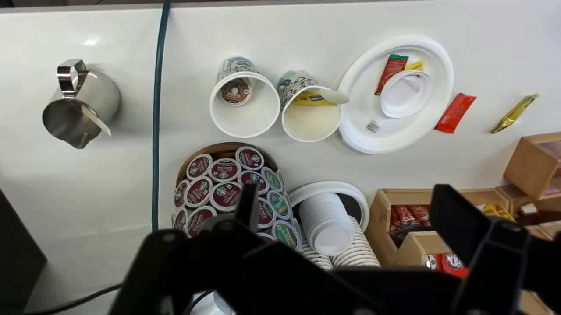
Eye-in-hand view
What's the depth to point (235, 130), in m?
Answer:
0.431 m
Out of point (41, 45) and point (379, 79), which one is the farther away?
Answer:
point (379, 79)
I'd like the distance from the camera to point (134, 93). In m, please.
Answer:
0.492 m
